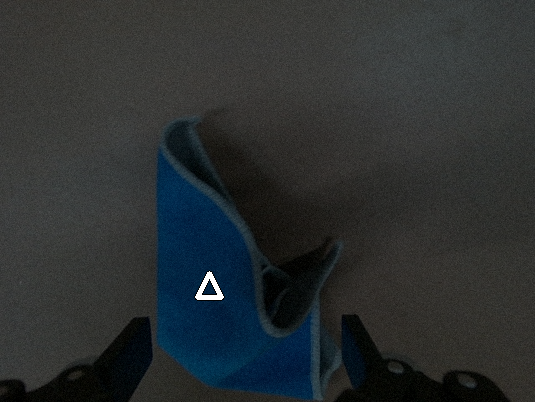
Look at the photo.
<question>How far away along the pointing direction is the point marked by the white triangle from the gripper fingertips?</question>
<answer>about 0.041 meters</answer>
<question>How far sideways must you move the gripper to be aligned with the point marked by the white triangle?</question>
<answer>0.027 meters left</answer>
